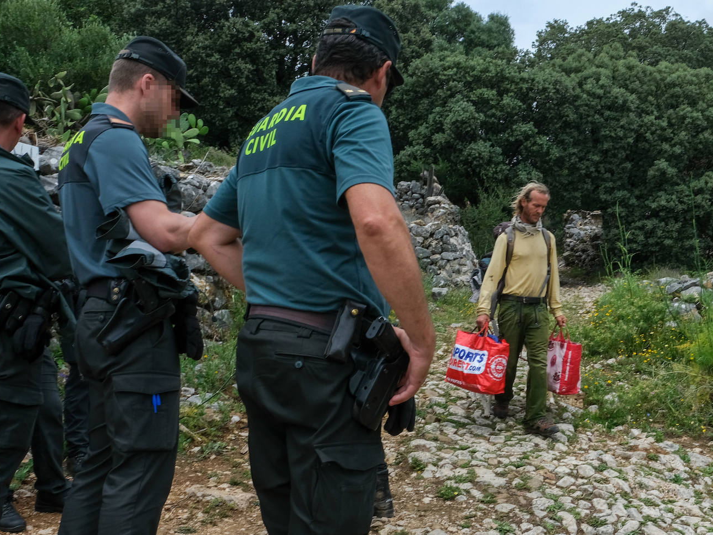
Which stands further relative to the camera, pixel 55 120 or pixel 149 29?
pixel 149 29

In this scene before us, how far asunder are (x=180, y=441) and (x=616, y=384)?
5.00 m

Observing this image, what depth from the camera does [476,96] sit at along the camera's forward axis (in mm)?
23243

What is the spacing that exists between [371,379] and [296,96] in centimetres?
96

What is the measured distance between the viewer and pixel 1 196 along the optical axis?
279 cm

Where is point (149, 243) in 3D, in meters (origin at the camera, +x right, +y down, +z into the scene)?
(-0.79, -0.09, 2.31)

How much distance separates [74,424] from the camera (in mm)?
4082

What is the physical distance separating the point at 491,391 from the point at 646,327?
13.8 feet

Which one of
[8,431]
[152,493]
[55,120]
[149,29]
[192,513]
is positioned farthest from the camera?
[149,29]

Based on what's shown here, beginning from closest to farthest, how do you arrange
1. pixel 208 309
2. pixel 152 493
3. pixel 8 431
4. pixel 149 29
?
pixel 152 493 < pixel 8 431 < pixel 208 309 < pixel 149 29

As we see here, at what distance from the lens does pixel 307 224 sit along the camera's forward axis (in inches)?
73.6

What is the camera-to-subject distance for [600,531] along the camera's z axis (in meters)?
3.84

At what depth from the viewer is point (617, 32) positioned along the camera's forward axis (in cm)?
3316

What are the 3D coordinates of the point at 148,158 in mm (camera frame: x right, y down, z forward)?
(-843, -444, 2447)

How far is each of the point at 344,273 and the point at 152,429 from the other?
0.96m

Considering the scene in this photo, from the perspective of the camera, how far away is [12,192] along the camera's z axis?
2810 mm

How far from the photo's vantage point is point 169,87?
8.55 ft

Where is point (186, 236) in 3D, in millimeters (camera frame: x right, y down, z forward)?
(-661, -119, 2338)

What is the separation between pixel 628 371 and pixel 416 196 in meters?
13.1

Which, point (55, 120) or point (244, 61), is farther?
point (244, 61)

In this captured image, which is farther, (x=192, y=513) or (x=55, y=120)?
(x=55, y=120)

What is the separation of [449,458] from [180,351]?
10.1 ft

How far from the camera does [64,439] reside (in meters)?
4.24
